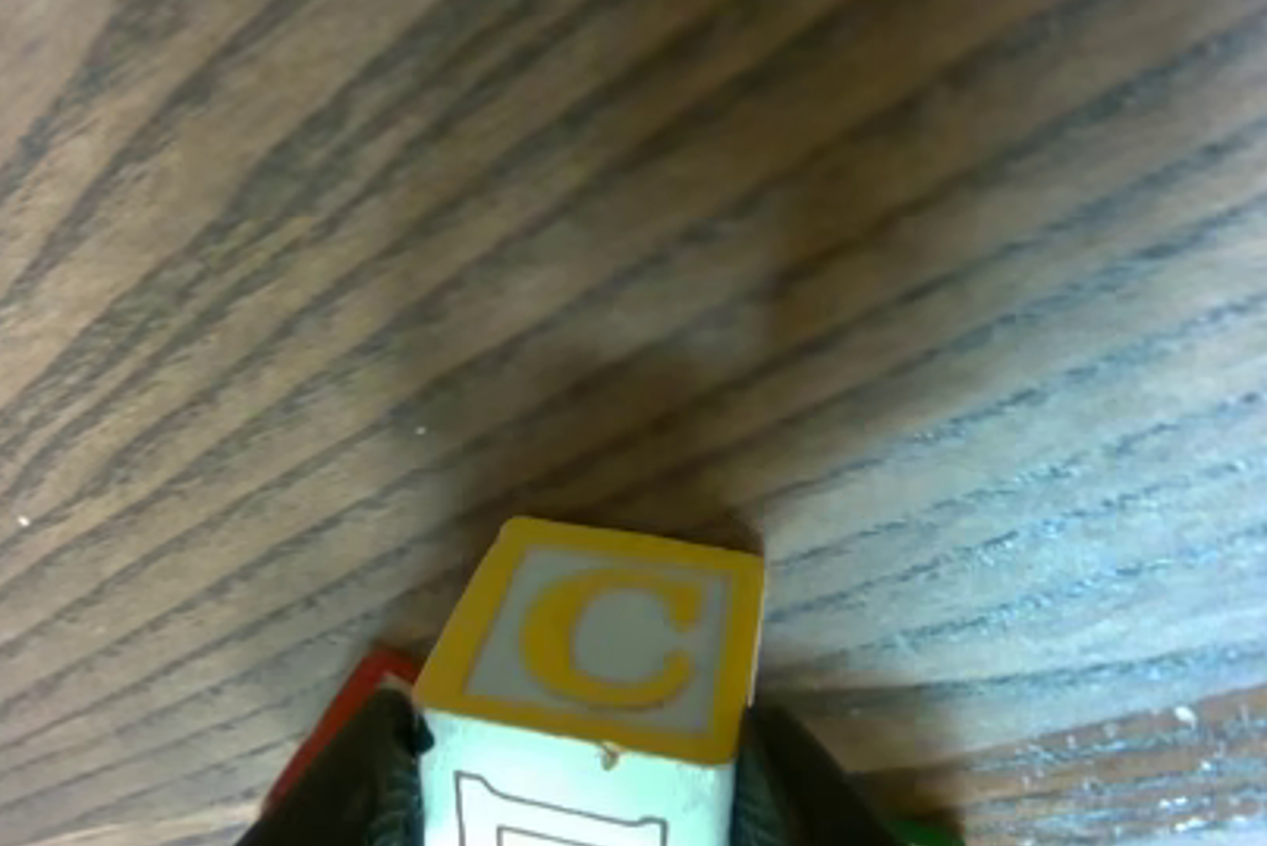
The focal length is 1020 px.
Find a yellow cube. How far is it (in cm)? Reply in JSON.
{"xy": [589, 668], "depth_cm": 9.4}
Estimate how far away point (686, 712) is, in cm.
9.0
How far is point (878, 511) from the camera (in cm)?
10.6
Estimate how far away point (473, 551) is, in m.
0.123
